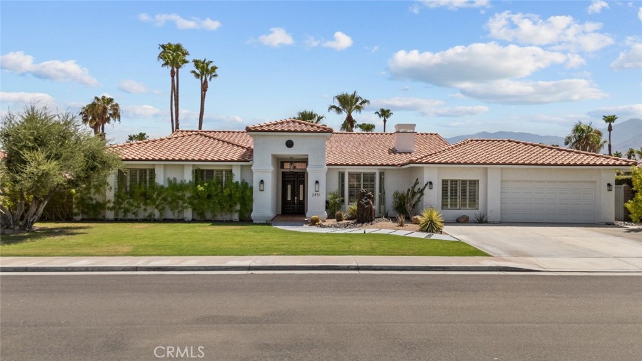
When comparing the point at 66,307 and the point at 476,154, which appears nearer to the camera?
the point at 66,307

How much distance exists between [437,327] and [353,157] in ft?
58.9

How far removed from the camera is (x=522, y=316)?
24.1 feet

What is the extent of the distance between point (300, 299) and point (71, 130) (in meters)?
13.9

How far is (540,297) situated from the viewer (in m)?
8.56

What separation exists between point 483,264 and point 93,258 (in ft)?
33.3

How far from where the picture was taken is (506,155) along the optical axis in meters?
22.7

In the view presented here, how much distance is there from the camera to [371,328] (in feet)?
22.0

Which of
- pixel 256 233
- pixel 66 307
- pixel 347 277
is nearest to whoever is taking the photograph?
pixel 66 307

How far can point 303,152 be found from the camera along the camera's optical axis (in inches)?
839

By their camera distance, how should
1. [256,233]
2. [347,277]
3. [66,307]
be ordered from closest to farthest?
[66,307], [347,277], [256,233]

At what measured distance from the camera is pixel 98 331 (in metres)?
6.45

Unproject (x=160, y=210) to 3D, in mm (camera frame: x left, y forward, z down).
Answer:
(7775, 21609, 1455)

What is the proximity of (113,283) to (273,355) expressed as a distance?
548cm

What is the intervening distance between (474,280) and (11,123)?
1702 cm

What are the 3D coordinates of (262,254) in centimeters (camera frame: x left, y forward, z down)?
(162, 1234, 204)

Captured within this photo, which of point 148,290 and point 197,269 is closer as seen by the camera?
point 148,290

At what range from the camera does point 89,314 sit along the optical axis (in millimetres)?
7270

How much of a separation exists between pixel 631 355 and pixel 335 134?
79.8 feet

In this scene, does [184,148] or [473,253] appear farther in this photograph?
[184,148]

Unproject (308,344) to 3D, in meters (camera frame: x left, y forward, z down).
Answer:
(0.16, 5.96, 2.19)

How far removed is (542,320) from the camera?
7113 mm

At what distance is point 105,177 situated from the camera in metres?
19.0
